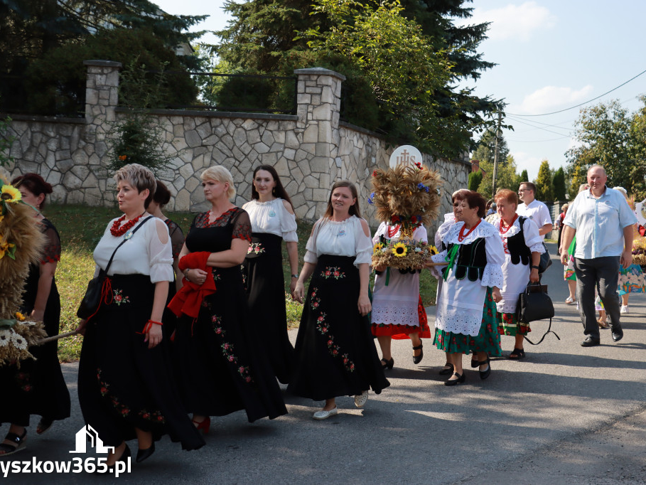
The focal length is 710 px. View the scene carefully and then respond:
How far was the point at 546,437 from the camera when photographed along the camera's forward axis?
533cm

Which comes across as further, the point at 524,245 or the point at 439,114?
the point at 439,114

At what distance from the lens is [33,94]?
1719cm

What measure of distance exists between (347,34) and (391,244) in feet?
45.1

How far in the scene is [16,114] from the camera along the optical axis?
16.8m

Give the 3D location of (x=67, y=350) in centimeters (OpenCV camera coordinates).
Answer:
(-278, 117, 780)

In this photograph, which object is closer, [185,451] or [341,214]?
[185,451]

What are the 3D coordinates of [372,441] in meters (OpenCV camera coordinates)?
(0.36, 1.47, 5.21)

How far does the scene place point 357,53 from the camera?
779 inches

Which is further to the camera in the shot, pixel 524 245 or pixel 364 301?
pixel 524 245

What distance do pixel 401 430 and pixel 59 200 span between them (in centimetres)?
1336

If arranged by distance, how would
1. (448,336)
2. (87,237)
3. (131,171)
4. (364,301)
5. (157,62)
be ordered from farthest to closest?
(157,62) > (87,237) > (448,336) > (364,301) > (131,171)

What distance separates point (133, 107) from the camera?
15975 mm

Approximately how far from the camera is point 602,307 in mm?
10432

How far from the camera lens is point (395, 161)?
1413cm

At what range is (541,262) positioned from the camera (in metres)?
9.08

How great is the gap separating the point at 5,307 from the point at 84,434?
1043 millimetres

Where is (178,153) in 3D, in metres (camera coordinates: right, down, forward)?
(-3.39, -2.09, 16.67)

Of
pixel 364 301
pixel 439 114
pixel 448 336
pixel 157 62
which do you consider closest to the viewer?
pixel 364 301

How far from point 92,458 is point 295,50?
16.8 meters

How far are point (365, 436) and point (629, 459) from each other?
1.86m

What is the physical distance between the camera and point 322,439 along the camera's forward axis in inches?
207

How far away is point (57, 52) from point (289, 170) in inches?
245
